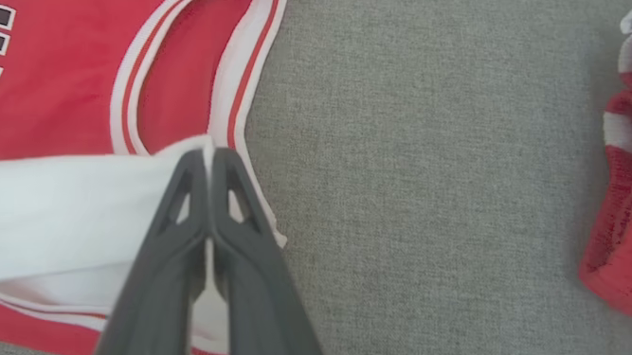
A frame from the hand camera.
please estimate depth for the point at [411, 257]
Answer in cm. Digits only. 19.9
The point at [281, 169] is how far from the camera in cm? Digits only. 20.1
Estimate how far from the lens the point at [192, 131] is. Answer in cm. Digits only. 19.6
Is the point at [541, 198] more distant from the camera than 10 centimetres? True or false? True.
